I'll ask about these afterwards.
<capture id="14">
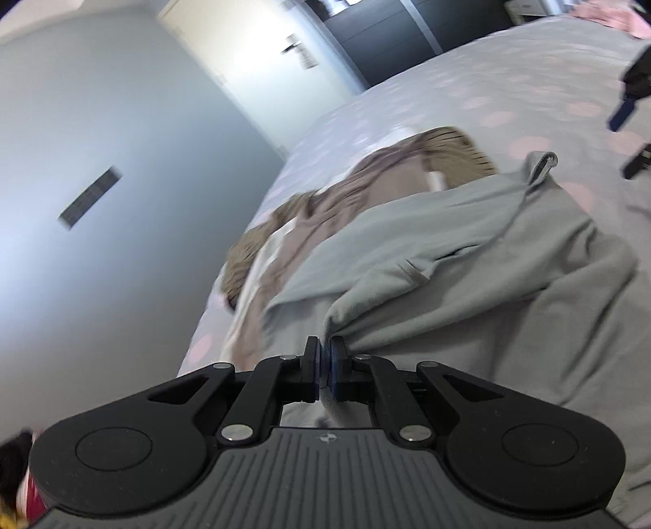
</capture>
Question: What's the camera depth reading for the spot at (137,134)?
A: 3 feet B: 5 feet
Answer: B

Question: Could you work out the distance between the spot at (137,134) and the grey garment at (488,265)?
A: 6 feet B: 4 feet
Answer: A

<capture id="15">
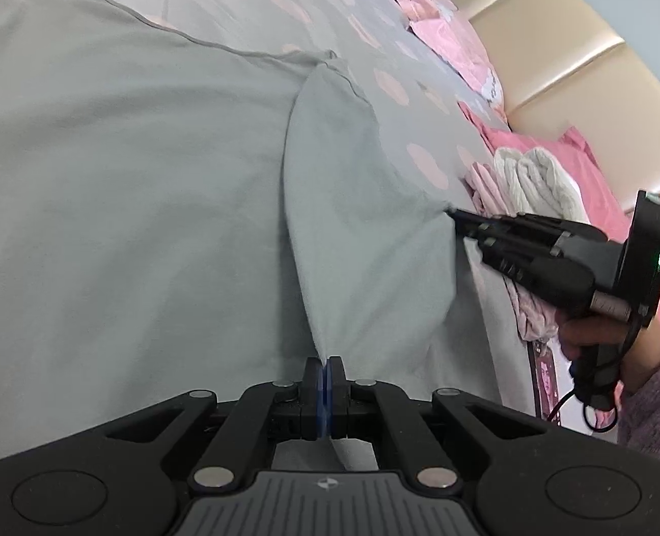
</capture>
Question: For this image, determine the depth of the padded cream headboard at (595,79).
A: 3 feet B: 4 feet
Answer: A

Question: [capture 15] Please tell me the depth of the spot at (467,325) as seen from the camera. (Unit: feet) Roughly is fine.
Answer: 1 foot

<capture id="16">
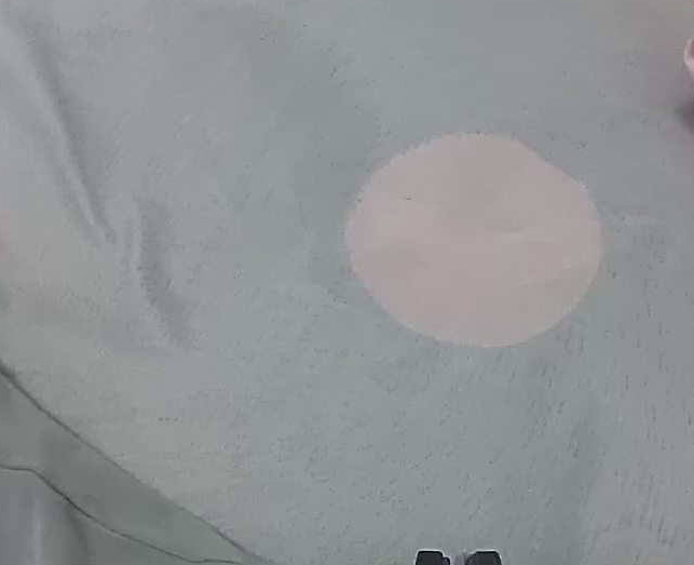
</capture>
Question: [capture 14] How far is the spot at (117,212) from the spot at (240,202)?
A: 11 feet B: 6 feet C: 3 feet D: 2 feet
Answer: C

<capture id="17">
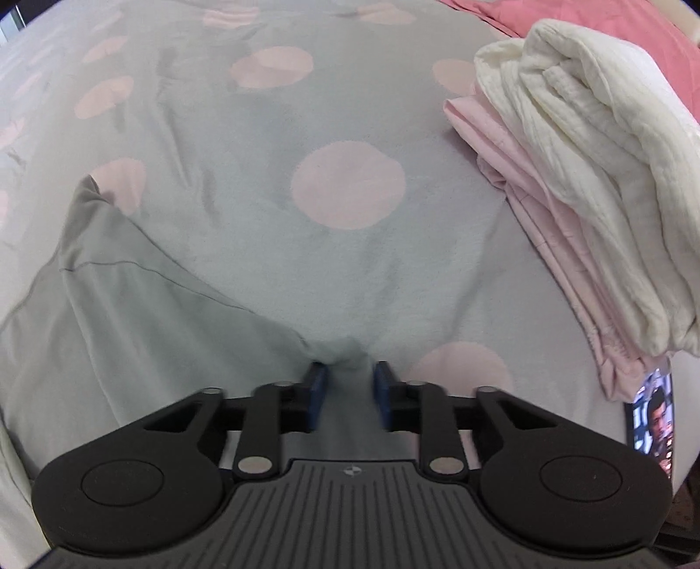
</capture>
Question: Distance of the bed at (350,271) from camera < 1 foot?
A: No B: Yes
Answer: B

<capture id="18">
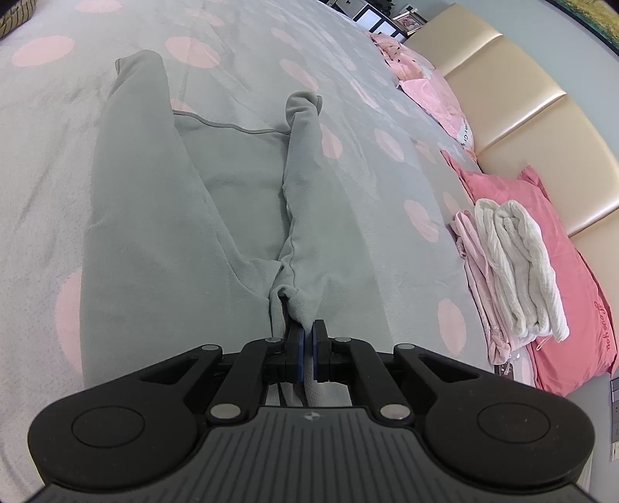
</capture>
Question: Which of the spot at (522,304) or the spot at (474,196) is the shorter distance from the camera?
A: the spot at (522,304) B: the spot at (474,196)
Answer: A

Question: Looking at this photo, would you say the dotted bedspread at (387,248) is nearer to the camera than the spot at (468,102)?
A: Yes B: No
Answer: A

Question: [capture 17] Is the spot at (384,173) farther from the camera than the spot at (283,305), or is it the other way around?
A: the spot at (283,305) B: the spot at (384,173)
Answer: B

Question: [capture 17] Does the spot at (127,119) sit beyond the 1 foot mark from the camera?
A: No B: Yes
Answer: A

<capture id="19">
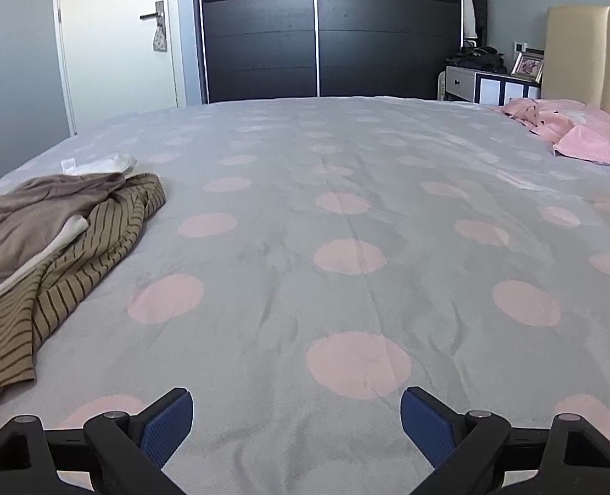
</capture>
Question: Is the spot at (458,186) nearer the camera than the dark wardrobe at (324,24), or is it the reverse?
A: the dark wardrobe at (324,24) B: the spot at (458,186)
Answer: B

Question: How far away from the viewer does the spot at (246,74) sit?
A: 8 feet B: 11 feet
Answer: A

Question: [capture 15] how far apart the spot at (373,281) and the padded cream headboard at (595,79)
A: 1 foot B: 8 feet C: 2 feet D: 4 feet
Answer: D

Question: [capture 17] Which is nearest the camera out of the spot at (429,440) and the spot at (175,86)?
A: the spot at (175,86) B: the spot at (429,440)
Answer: B

